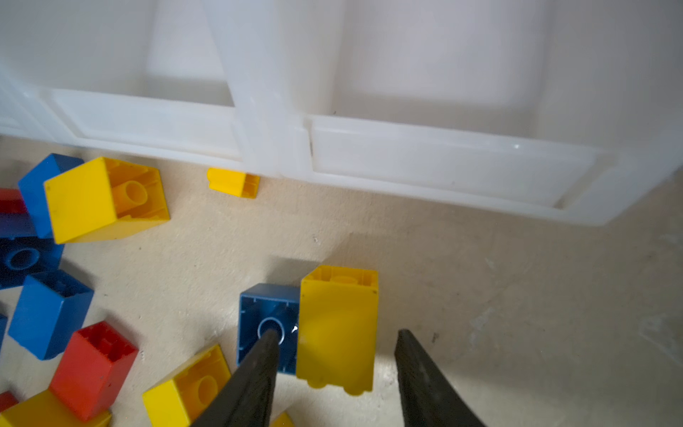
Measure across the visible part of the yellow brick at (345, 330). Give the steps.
True size ≈ 3.0 cm
Endpoints: (299, 327), (376, 332)
Size in pixels = sqrt((376 - 299)^2 + (332 - 327)^2) = 77 px
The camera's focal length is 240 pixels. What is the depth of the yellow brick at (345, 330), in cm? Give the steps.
Distance from the camera = focal length * true size / size in pixels = 240 * 3.0 / 77 = 9.4 cm
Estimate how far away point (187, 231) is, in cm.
14.5
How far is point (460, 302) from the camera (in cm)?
11.9
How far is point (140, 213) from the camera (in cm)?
13.2
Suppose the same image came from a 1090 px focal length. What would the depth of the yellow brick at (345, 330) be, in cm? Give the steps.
Distance from the camera = focal length * true size / size in pixels = 1090 * 3.0 / 77 = 42.5 cm
